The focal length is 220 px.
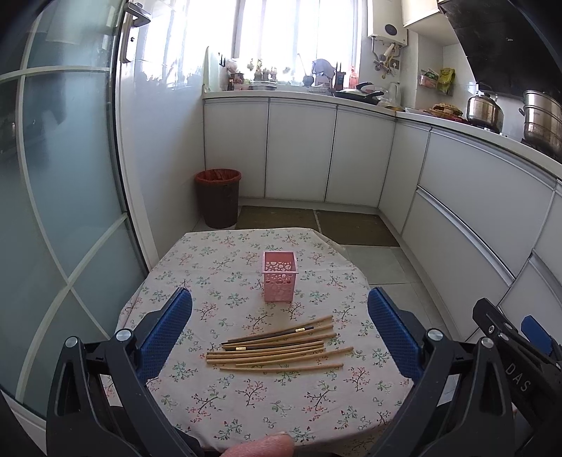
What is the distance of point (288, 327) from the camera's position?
0.43 meters

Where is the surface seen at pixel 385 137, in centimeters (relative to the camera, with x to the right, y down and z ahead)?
(66.3, -58.5, 117.6)

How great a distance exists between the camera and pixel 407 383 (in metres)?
0.30

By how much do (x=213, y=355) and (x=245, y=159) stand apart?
3.784ft

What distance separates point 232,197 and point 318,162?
0.57 m

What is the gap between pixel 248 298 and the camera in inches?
19.69

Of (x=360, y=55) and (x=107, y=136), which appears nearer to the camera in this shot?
(x=107, y=136)

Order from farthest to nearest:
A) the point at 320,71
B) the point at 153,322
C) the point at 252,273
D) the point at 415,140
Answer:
the point at 320,71 > the point at 415,140 > the point at 252,273 > the point at 153,322

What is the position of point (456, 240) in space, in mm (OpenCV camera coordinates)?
(698, 41, 658)

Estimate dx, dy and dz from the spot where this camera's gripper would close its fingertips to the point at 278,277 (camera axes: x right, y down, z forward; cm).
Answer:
(-0.7, 6.5, 31.8)

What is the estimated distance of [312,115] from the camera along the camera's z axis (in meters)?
1.13

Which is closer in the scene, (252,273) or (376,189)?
(252,273)

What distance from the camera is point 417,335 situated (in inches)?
2.66

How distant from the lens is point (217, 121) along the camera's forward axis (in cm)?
114.9

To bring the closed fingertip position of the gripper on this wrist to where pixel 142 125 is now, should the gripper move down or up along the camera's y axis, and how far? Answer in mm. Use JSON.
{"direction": "up", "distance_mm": 400}

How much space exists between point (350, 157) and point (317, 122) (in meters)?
0.31

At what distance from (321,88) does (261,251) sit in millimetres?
1414

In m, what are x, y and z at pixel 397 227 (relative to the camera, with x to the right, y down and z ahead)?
(0.689, -0.015, 1.165)

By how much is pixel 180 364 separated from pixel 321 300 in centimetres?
35.4

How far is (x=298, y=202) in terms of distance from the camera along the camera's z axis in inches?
57.30

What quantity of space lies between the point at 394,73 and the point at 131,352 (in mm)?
2140

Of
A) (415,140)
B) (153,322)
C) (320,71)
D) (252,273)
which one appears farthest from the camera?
(320,71)

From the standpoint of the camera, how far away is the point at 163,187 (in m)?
0.82

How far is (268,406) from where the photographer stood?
11.08 inches

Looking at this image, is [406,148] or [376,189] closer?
[406,148]

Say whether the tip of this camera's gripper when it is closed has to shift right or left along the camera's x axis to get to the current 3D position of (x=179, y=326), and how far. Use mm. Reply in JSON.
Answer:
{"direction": "left", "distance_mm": 50}

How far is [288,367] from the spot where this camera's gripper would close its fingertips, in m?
0.32
